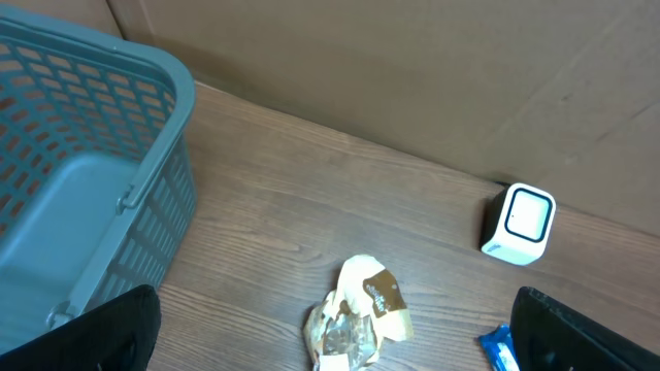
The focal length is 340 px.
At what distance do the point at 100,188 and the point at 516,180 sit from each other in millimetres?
776

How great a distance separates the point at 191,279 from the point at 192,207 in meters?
0.115

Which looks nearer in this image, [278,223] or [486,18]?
[486,18]

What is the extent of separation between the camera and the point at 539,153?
1.945 feet

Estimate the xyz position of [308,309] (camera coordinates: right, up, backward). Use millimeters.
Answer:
(-37, -196, -533)

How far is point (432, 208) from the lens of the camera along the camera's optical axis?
645 mm

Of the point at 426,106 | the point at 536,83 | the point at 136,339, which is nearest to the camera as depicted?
the point at 136,339

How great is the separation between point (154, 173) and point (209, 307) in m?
0.290

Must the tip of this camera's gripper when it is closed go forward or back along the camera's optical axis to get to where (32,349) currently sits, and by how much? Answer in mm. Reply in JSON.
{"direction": "back", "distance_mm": 37}

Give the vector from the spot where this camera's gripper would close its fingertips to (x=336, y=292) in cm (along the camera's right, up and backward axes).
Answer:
(0.8, -12.7, -41.5)

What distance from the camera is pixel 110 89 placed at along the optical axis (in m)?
0.406

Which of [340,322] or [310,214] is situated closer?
[340,322]

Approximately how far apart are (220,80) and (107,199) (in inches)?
12.28

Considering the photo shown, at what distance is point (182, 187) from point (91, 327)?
1.299ft

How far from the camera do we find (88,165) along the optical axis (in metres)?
0.582

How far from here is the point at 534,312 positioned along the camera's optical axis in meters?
0.081

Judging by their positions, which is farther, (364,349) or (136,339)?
(364,349)

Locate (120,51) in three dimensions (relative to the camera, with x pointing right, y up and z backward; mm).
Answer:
(-226, 145, -354)

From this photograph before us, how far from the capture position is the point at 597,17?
15.21 inches

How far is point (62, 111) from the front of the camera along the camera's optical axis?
48.3cm

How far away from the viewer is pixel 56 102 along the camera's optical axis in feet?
1.517

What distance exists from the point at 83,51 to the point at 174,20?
0.284 metres

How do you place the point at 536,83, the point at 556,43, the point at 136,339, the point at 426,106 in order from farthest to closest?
1. the point at 426,106
2. the point at 536,83
3. the point at 556,43
4. the point at 136,339

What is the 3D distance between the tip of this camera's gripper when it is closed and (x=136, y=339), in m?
0.049

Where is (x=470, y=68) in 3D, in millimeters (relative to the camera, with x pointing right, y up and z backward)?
(206, 176, -494)

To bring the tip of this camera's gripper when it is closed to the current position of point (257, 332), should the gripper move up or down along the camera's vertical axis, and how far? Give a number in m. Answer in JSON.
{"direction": "down", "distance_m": 0.188}

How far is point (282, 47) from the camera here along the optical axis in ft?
1.884
